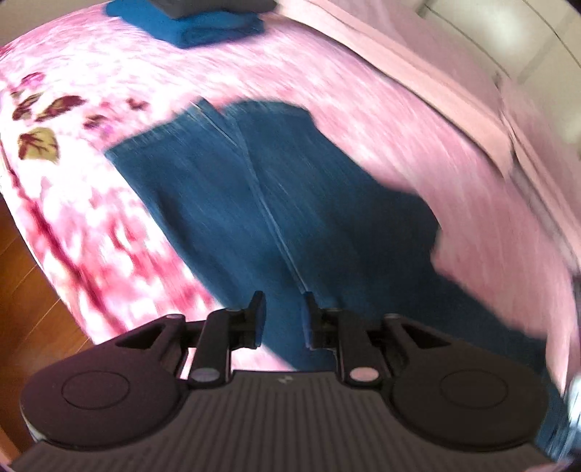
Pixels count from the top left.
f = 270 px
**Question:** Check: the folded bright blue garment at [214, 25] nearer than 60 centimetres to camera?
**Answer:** Yep

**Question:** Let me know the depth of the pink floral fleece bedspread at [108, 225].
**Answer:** 18.0 centimetres

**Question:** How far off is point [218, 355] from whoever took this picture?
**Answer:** 6.7 centimetres

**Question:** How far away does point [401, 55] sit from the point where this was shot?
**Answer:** 48.7 centimetres

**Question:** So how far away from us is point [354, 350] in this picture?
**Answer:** 7.1 centimetres

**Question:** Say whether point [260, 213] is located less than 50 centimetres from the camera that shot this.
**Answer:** Yep

